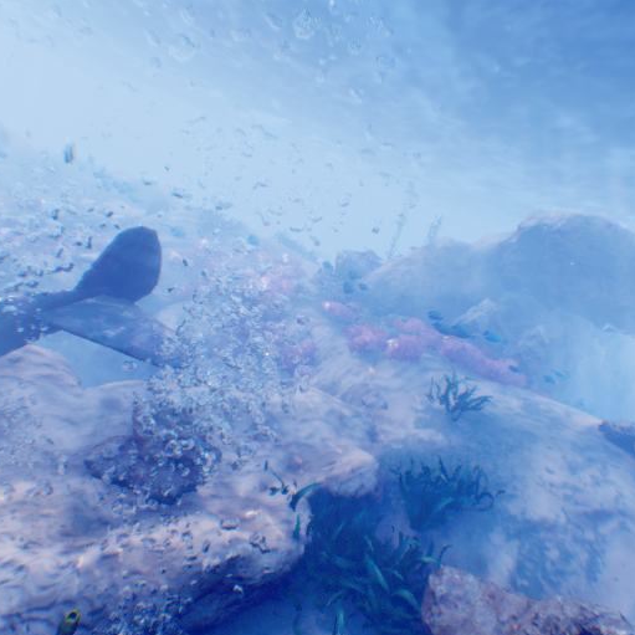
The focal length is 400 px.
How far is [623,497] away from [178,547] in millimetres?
8955

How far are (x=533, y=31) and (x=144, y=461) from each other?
1578 centimetres

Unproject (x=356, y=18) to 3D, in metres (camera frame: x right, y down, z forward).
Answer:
(1.56, -11.81, 15.56)

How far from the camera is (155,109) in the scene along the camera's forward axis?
237 feet

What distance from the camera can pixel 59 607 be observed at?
4.15 meters

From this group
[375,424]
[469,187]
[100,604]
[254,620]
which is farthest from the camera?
[469,187]

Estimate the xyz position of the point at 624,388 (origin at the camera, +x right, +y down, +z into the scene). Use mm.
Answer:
(18541, 4274, 22848)

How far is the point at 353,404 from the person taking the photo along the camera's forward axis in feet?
33.6

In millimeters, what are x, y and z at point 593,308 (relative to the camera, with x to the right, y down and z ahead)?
(11988, -374, 16499)

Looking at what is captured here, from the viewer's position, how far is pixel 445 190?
1729 inches

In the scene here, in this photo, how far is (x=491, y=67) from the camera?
1516cm

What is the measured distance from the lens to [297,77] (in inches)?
998

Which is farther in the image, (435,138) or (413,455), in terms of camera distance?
(435,138)

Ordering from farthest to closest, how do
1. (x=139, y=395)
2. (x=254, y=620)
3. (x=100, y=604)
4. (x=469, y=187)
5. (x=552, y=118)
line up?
(x=469, y=187) > (x=552, y=118) > (x=139, y=395) > (x=254, y=620) > (x=100, y=604)

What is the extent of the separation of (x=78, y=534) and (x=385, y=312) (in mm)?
14188

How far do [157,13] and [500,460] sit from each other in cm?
2904

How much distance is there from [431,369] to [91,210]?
71.7 ft

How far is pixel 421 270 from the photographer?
1778 cm

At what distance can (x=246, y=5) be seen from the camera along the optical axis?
18253 mm

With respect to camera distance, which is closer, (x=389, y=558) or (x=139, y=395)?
(x=389, y=558)

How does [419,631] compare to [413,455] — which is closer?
[419,631]

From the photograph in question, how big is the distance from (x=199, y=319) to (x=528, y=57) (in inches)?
619

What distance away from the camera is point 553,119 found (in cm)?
1734
